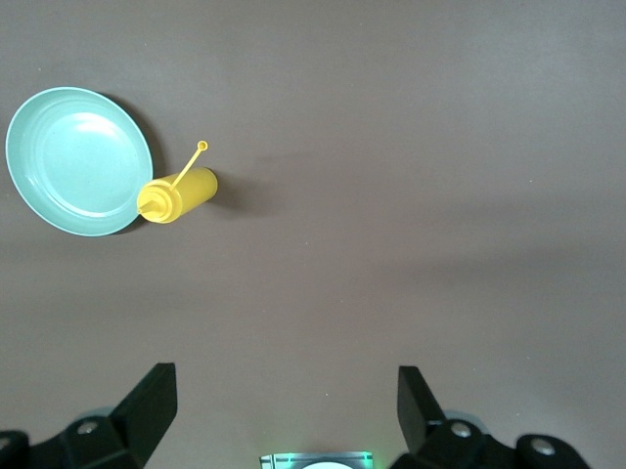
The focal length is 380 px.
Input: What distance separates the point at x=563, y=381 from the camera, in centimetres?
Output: 60.5
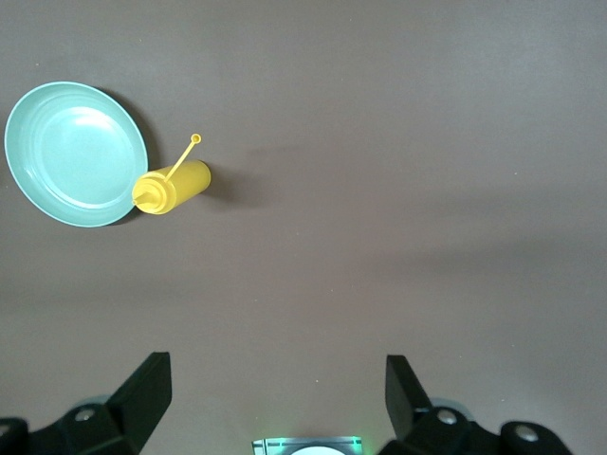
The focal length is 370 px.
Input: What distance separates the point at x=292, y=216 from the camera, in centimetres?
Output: 54.3
